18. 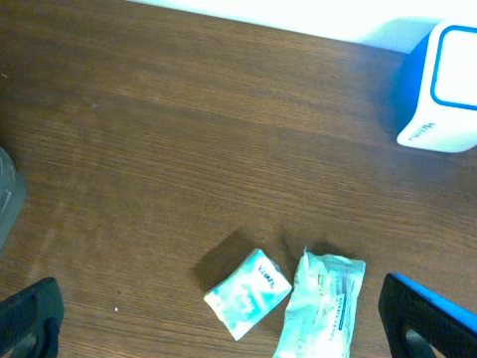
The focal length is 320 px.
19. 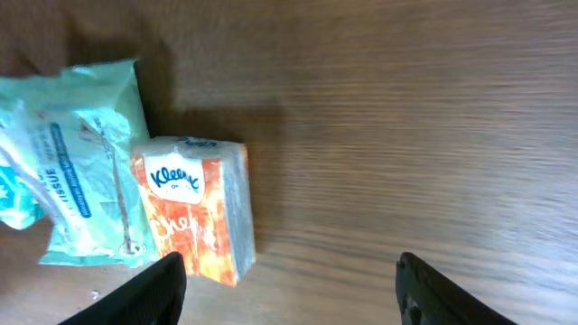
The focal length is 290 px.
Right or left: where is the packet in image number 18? Right.
